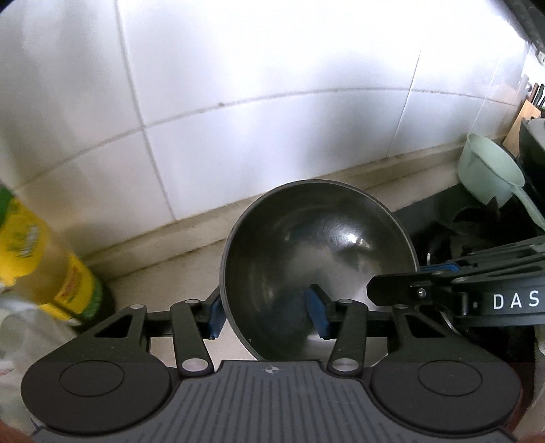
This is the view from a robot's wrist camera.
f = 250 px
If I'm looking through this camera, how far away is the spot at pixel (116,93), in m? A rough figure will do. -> About 0.15m.
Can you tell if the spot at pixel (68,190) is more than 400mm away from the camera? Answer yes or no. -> No
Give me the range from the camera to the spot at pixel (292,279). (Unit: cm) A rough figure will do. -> Looks like 16cm.
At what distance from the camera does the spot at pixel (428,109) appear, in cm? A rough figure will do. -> About 31cm from the camera.
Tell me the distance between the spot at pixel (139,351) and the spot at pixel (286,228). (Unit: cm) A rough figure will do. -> Best guess: 12cm.
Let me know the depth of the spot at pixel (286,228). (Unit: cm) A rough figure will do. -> I'd estimate 16cm.
